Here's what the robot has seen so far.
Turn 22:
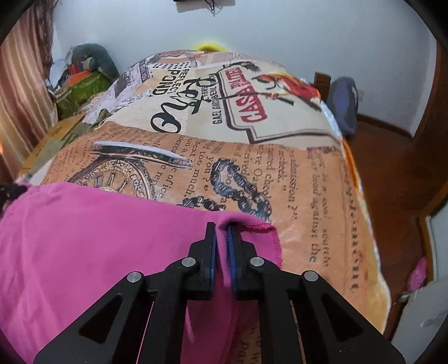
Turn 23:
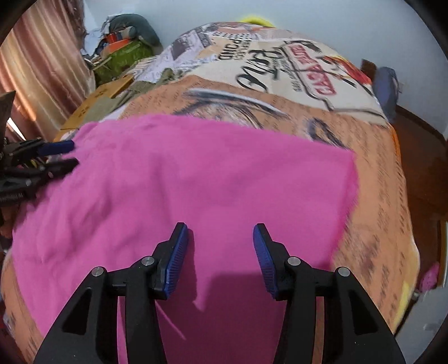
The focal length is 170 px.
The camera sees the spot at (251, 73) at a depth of 25.8 centimetres.
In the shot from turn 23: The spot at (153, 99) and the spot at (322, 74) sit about 29.8 centimetres from each other.
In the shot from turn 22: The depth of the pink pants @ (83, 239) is 10.1 centimetres.
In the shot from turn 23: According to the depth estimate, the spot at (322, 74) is 24.1 centimetres from the camera.
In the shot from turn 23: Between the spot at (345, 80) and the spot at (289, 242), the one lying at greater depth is the spot at (345, 80).
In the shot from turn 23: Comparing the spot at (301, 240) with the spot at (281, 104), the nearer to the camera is the spot at (301, 240).
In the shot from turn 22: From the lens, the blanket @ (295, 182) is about 14.6 centimetres away.
